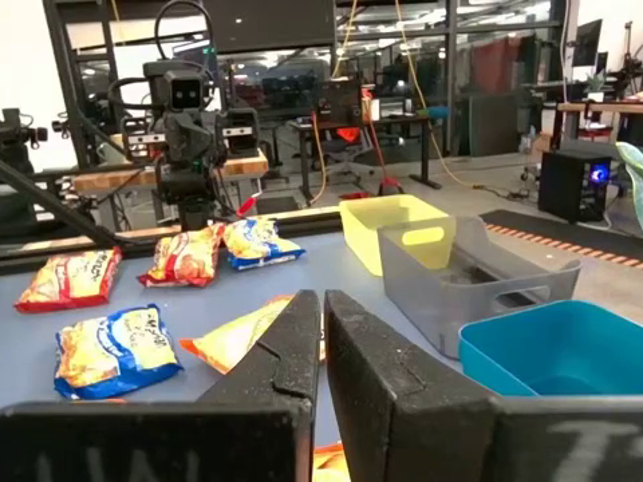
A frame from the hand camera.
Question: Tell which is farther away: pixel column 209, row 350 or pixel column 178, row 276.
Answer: pixel column 178, row 276

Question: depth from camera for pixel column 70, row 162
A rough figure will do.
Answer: ~1.9 m

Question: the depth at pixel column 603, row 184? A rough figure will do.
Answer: ~3.2 m

